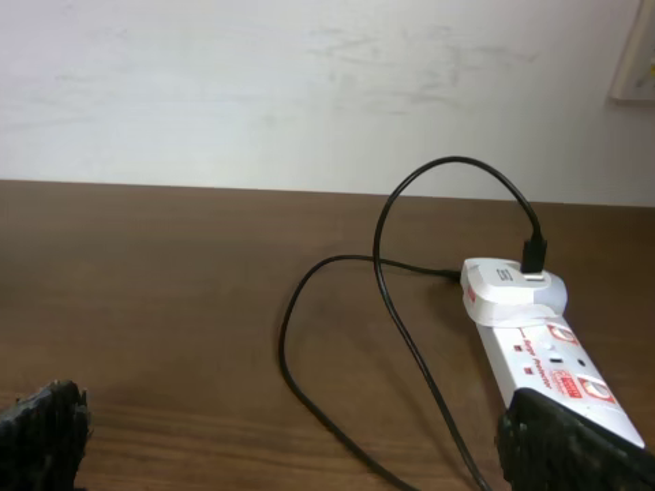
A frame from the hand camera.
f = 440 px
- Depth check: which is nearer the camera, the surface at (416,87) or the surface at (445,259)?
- Should be the surface at (445,259).
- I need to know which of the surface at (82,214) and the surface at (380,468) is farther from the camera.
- The surface at (82,214), it's more distant.
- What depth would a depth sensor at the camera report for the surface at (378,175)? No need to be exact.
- 615 mm or so.
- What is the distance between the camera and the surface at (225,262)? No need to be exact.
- 459 mm, roughly.
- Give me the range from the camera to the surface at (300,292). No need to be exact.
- Depth: 419 mm.
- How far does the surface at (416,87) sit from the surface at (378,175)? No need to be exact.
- Around 122 mm.
